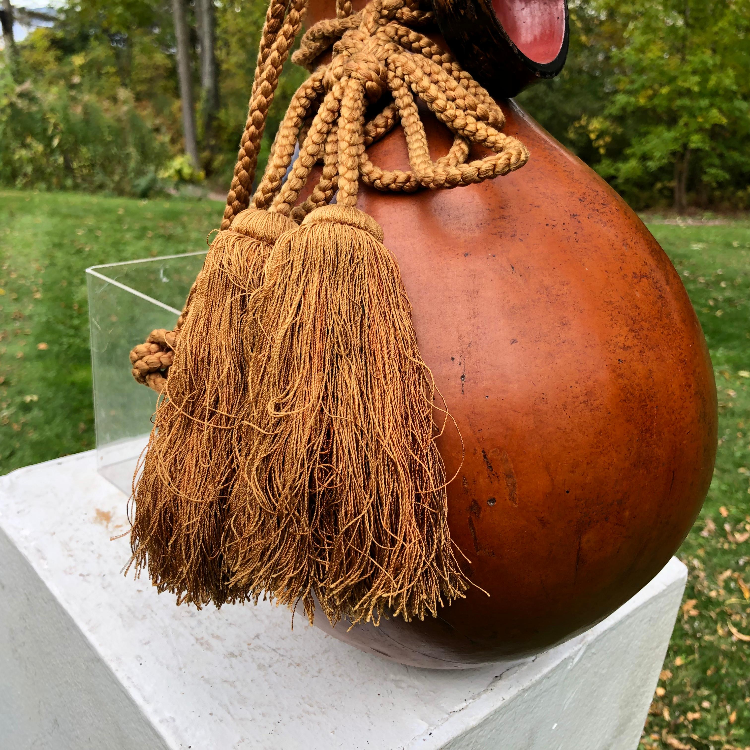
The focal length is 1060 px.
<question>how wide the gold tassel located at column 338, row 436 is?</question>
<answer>about 8.0cm</answer>
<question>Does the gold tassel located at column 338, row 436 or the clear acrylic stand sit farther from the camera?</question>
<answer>the clear acrylic stand</answer>
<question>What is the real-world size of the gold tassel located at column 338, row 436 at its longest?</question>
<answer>about 16.9cm</answer>
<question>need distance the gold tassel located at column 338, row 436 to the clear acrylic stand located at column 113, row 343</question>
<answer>about 19.2cm</answer>
